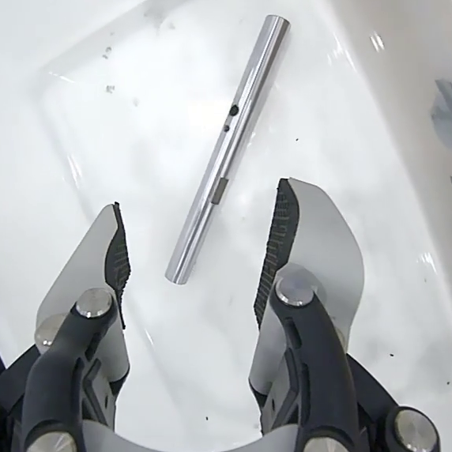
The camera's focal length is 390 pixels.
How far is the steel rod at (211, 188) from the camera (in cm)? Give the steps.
Actual size ≈ 16.1 cm
Endpoints: (174, 283), (279, 17)
Size in the image = sqrt((279 - 174)^2 + (283 - 17)^2) = 286 px
Distance = focal length * actual size / size in the image = 390 * 16.1 / 286 = 22.0 cm
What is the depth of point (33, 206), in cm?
25.3
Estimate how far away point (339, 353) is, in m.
0.073
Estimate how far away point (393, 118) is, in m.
0.188
